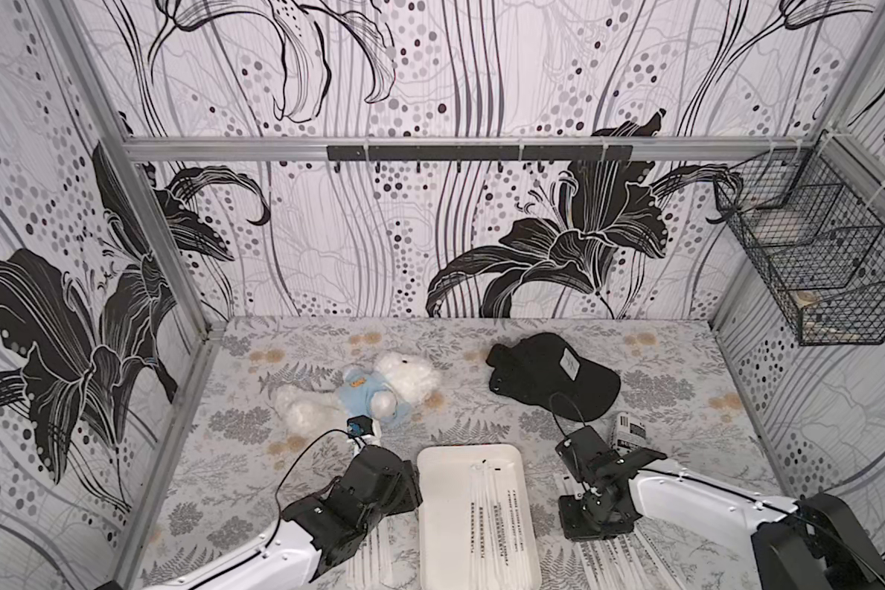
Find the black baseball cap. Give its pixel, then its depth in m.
(544, 370), 1.074 m
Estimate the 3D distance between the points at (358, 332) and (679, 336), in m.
0.725
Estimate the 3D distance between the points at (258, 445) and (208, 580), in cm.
56.9
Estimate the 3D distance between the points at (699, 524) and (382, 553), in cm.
50.7
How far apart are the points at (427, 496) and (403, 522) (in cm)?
6.3
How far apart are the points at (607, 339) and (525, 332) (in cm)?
18.1
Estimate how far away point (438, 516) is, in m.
0.937
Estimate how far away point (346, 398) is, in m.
1.011
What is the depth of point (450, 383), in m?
1.140
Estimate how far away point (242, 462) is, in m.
1.016
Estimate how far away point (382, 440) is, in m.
1.045
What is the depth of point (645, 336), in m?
1.220
